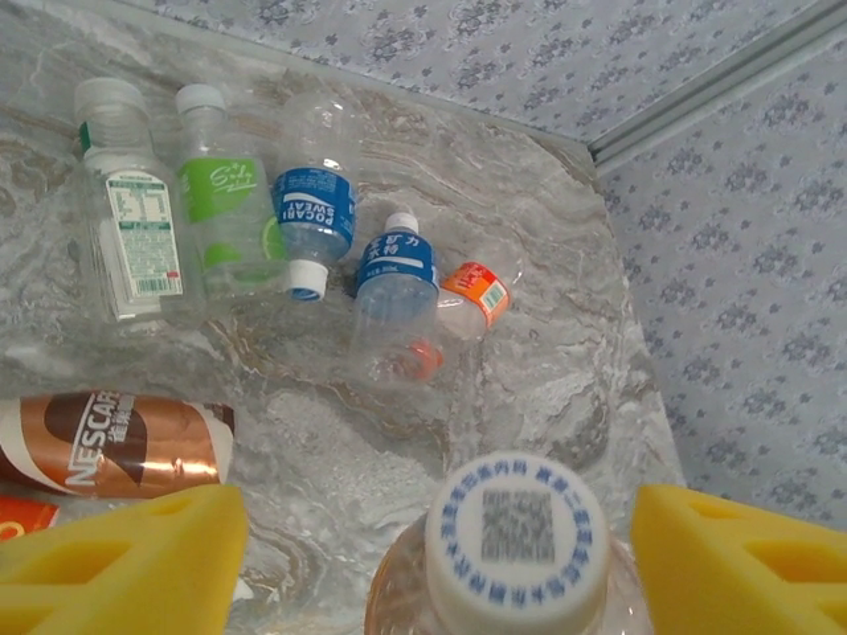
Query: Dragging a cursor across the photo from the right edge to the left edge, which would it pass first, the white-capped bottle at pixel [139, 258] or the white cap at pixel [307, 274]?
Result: the white cap
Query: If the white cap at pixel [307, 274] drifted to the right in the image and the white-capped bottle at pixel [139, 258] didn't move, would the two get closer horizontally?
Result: no
